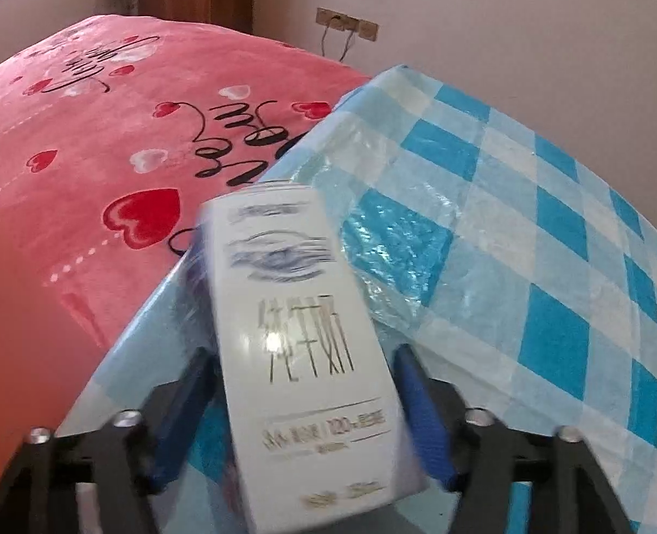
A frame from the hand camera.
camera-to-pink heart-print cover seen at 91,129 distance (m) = 0.38
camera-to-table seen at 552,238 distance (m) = 0.20
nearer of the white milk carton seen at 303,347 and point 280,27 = white milk carton seen at 303,347
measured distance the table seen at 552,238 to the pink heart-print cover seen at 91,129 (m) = 0.58
